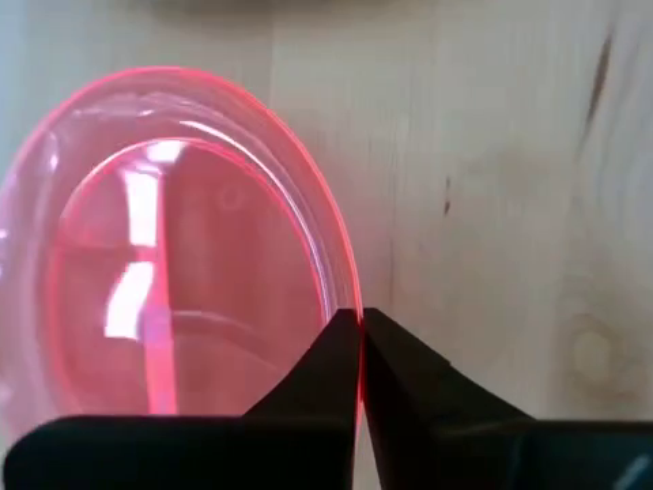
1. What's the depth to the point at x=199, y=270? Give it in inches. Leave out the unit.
6.0
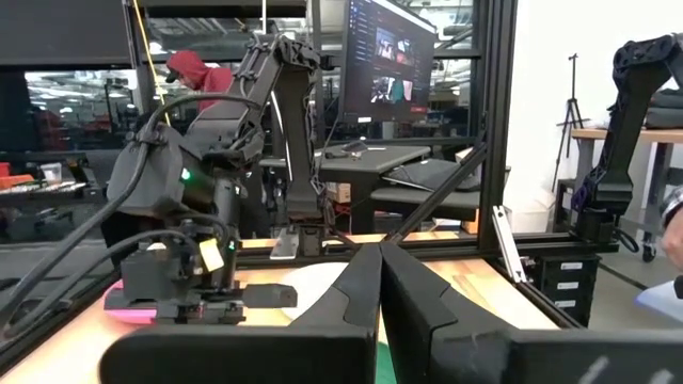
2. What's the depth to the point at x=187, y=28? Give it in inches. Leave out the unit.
124.7
